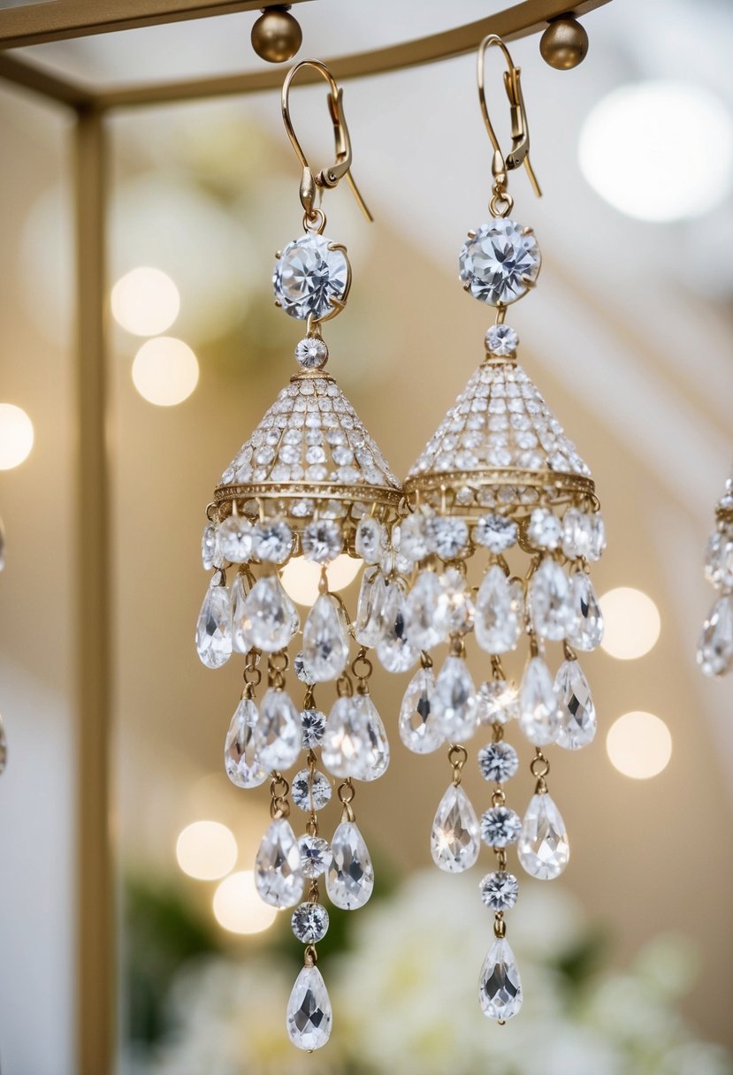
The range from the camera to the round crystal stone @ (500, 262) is 16.0 centimetres.
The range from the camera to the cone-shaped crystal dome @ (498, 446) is 15.6 centimetres.
